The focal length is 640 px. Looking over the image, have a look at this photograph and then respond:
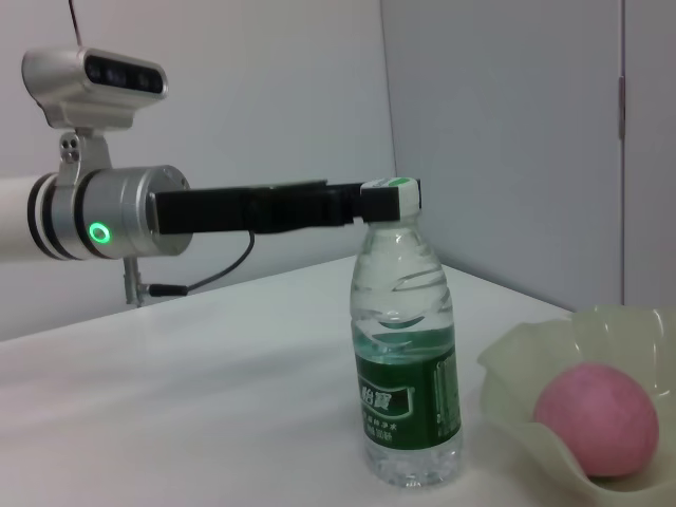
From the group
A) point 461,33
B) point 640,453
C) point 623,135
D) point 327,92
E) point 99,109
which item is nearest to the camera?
point 640,453

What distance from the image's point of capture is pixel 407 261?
0.341 m

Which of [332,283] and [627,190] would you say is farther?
[332,283]

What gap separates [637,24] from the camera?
1.537 feet

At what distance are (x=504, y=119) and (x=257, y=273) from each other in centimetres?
37.0

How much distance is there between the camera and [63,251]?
1.268 feet

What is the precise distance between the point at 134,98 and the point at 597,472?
0.338 meters

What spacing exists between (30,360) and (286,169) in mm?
367

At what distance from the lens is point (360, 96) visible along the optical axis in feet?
2.755

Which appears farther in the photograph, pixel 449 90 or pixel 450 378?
pixel 449 90

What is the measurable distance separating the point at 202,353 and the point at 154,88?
268 millimetres

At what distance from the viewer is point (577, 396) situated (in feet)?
1.122

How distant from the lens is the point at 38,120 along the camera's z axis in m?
0.690

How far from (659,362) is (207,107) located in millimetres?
554

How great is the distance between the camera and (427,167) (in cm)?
79.4

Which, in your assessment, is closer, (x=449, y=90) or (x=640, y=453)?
(x=640, y=453)

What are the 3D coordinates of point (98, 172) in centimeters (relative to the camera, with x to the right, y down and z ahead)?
(-14.6, -4.9, 38.4)

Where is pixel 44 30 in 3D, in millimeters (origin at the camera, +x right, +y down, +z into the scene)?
(-313, -235, 675)

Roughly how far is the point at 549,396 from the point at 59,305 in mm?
579

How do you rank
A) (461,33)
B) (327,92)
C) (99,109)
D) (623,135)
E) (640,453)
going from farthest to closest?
(327,92) → (461,33) → (623,135) → (99,109) → (640,453)

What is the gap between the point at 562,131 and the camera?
56.0 centimetres

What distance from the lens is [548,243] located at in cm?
60.6

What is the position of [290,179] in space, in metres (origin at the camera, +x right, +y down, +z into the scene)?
(-0.069, -0.098, 0.821)
